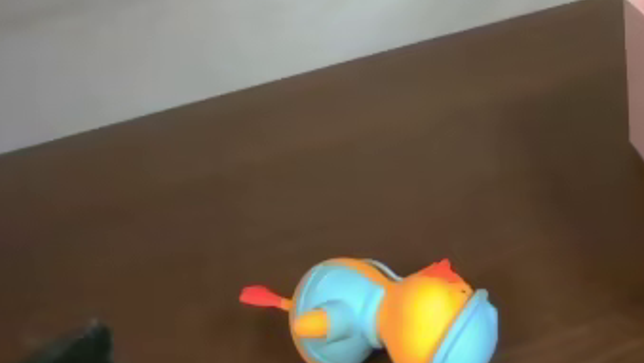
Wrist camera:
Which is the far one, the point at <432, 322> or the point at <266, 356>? The point at <266, 356> is the more distant one.
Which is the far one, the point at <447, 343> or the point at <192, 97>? The point at <192, 97> is the more distant one.
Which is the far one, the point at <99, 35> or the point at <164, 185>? The point at <99, 35> is the more distant one.
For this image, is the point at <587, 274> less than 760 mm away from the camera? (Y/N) Y
